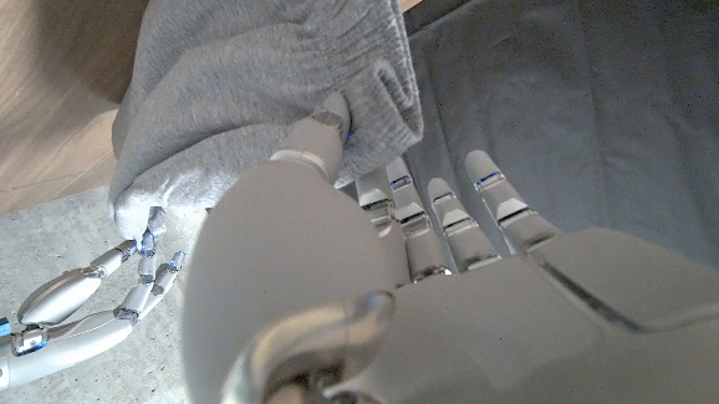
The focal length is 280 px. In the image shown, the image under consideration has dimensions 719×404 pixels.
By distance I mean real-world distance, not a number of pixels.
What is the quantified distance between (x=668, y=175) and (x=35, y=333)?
1.031m

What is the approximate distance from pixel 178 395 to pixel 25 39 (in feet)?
3.388

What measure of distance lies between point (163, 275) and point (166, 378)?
0.762 m

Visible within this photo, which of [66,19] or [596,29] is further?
[596,29]

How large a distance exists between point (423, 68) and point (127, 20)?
22.35 inches

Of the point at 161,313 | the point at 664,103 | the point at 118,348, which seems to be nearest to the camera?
the point at 664,103

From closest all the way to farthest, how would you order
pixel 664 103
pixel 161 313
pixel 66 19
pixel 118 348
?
pixel 66 19, pixel 664 103, pixel 118 348, pixel 161 313

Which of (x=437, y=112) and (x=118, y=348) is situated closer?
(x=437, y=112)

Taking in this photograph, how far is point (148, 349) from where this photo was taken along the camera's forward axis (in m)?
0.861

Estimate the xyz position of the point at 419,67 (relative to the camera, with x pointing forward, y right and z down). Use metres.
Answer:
(0.675, 0.144, -0.294)

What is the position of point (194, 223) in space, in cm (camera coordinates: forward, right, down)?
(110.3, -67.0, 8.0)

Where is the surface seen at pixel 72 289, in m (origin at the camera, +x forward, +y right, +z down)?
(0.278, -0.300, 0.084)

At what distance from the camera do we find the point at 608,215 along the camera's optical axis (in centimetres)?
64.3

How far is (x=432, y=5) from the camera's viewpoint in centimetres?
63.3

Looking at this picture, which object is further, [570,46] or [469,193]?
[469,193]

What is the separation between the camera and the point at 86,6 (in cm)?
23.2

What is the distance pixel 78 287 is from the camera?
0.281 meters

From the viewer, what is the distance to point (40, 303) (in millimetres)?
265

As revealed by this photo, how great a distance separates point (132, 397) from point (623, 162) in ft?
4.609

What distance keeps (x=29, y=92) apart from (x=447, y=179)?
0.736 metres

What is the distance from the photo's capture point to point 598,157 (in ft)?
2.023

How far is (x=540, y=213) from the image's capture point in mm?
687

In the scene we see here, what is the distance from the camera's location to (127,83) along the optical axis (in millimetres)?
376
